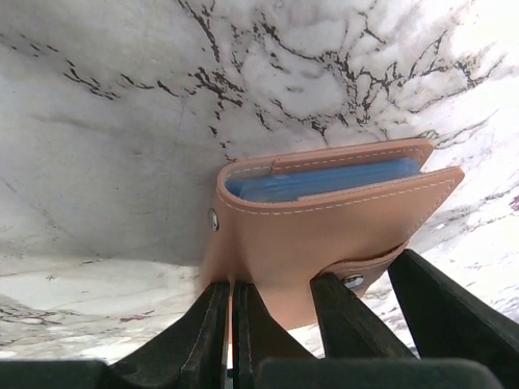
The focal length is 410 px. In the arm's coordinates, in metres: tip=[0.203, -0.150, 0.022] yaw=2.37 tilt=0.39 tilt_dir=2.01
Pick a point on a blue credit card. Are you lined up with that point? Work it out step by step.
Blue credit card: pixel (273, 188)
Where the gripper would land: (219, 260)
Offset right in the image ≈ 0.016 m
Offset up in the image ≈ 0.045 m
Image right, in the arm's axes = (cos(yaw), sin(yaw)) = (cos(2.37), sin(2.37)) = (-0.717, 0.697)
Image up, in the arm's axes = (-sin(yaw), cos(yaw)) = (-0.697, -0.717)
Move = offset right * image right + offset up * image up = 0.016 * (-0.717, 0.697) + 0.045 * (-0.697, -0.717) = (-0.043, -0.021) m
New position = tip + move = (0.203, -0.150) + (-0.043, -0.021) = (0.160, -0.171) m
Distance to move = sqrt((-0.043)^2 + (-0.021)^2) = 0.048 m
Lined up (within 0.02 m)? 0.048 >= 0.02, so no
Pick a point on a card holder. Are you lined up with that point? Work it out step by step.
Card holder: pixel (348, 232)
Where the gripper would land: (219, 260)
Offset right in the image ≈ 0.037 m
Offset up in the image ≈ 0.028 m
Image right, in the arm's axes = (cos(yaw), sin(yaw)) = (cos(2.37), sin(2.37)) = (-0.717, 0.697)
Image up, in the arm's axes = (-sin(yaw), cos(yaw)) = (-0.697, -0.717)
Move = offset right * image right + offset up * image up = 0.037 * (-0.717, 0.697) + 0.028 * (-0.697, -0.717) = (-0.046, 0.006) m
New position = tip + move = (0.203, -0.150) + (-0.046, 0.006) = (0.157, -0.144) m
Distance to move = sqrt((-0.046)^2 + 0.006^2) = 0.046 m
Lined up (within 0.02 m)? 0.046 >= 0.02, so no
